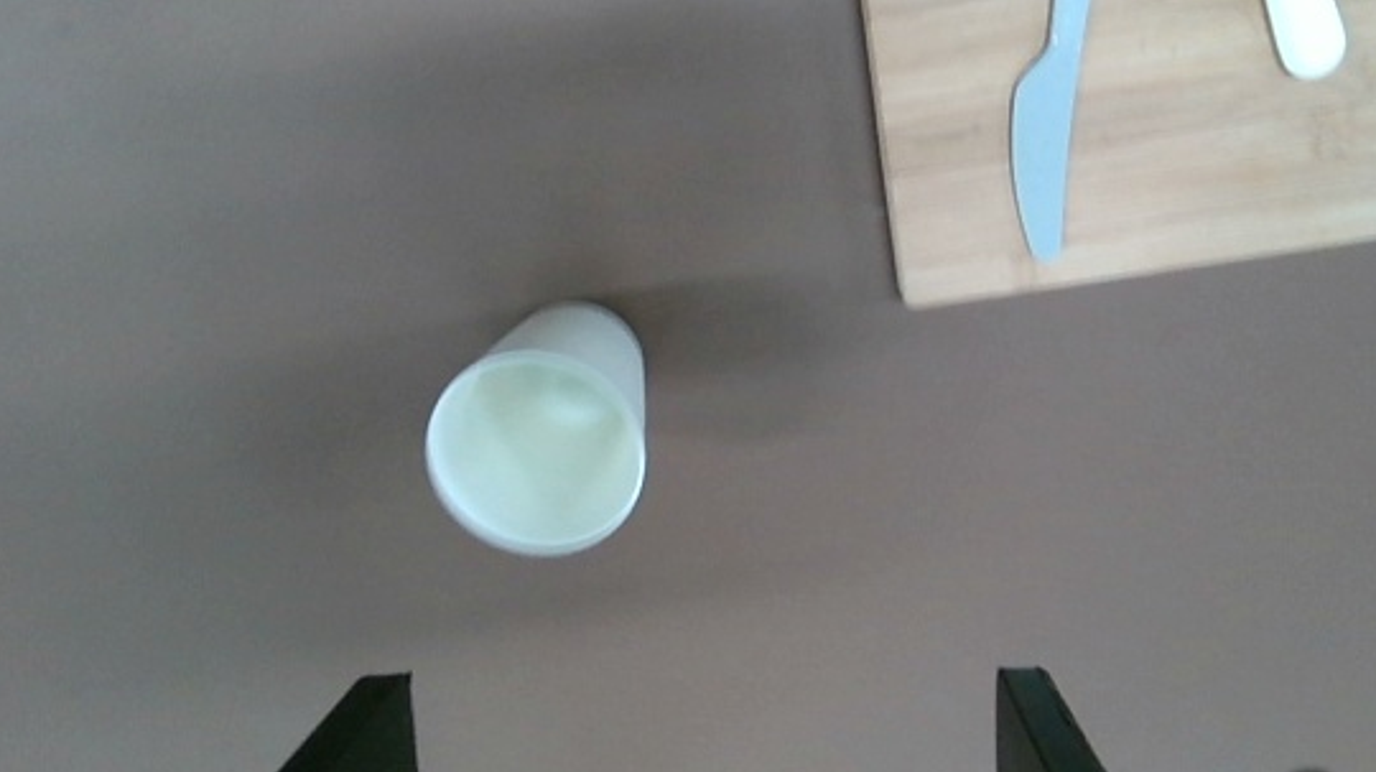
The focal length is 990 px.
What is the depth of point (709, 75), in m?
0.376
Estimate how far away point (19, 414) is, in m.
0.423
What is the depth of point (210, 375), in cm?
41.8
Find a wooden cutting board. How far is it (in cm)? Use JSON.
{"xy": [1209, 159], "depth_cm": 37.8}
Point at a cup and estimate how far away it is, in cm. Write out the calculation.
Location: (536, 439)
Edge pixels: (536, 314), (536, 554)
Size in the image = 554 − 314 = 240 px
Real size ≈ 9.0 cm
Depth = focal length × real size ÷ size in the image = 990 × 9.0 ÷ 240 = 37.1 cm
